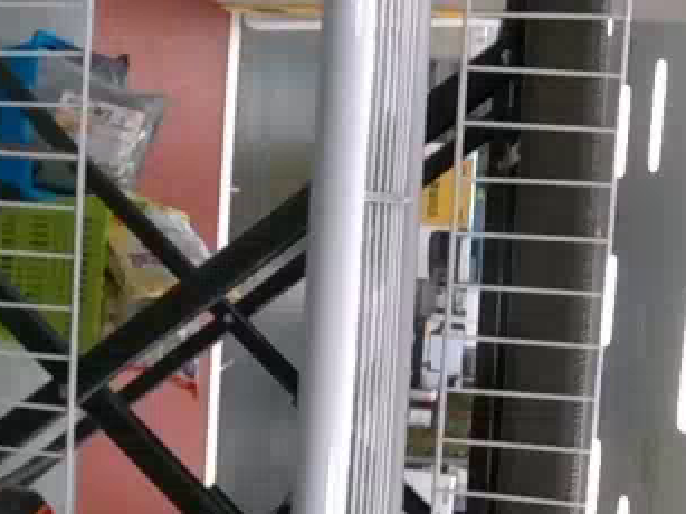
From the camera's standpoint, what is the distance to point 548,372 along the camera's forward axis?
1.475 feet

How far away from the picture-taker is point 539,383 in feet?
1.488

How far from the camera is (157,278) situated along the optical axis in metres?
1.212

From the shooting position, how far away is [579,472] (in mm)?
443

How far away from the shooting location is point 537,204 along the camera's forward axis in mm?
455
